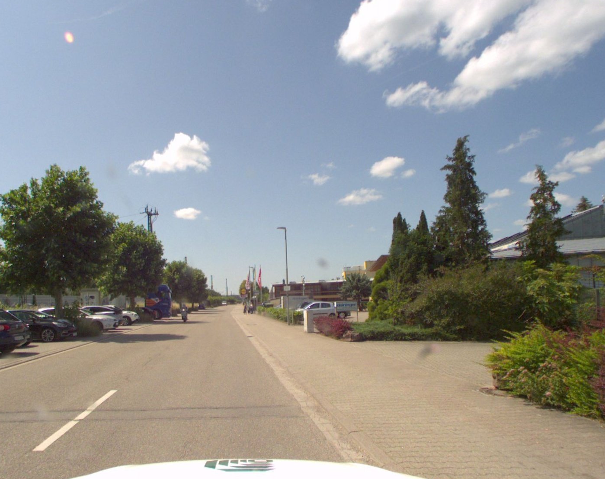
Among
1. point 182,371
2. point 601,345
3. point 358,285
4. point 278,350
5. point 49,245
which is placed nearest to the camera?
point 601,345

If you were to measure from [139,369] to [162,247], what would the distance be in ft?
94.8

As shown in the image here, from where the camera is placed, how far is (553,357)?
624 centimetres

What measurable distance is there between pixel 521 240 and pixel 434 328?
7.15 meters

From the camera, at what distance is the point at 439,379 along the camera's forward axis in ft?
26.1

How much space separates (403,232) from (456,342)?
6.97 meters

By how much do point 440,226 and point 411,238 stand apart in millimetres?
1506

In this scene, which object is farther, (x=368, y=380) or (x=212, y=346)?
(x=212, y=346)

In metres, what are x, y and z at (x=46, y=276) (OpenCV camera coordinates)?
(-12.77, 1.73, 19.10)

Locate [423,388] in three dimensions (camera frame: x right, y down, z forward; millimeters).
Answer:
(1978, 2479, 7187)

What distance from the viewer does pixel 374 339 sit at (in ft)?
52.4

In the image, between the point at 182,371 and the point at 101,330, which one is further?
the point at 101,330

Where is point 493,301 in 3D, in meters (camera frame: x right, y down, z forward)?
(6.37, 2.20, 15.51)

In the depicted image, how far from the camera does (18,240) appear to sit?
19.2 m

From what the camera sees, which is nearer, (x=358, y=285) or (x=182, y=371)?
(x=182, y=371)

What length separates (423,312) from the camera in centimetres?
1653

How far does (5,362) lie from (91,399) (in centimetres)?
602

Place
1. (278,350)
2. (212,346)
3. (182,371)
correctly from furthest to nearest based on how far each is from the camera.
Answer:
1. (212,346)
2. (278,350)
3. (182,371)

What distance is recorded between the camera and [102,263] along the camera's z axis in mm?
20169

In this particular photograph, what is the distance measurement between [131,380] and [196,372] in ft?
5.12

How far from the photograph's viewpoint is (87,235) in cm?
1952

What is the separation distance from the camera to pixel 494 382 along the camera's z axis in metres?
7.27

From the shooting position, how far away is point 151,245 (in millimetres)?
34900
